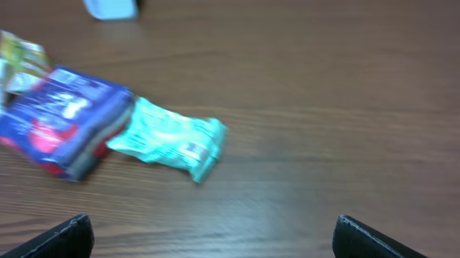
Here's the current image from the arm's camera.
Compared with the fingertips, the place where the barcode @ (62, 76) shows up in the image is higher.
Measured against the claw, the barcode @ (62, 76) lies left.
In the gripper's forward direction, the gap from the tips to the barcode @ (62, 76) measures 24.9 centimetres.
